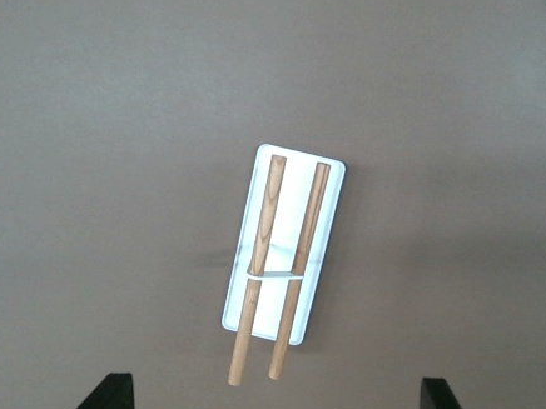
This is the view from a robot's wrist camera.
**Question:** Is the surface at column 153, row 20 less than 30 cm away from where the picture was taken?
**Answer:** No

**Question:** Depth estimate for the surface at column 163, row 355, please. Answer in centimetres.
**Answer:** 64.3 cm

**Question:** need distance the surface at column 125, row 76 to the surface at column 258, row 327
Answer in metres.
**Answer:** 0.342 m

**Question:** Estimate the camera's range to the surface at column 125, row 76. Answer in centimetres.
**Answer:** 59.1 cm

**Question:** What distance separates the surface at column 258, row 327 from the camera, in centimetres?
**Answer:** 60.6 cm

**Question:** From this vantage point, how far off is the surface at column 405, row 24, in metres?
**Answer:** 0.546 m

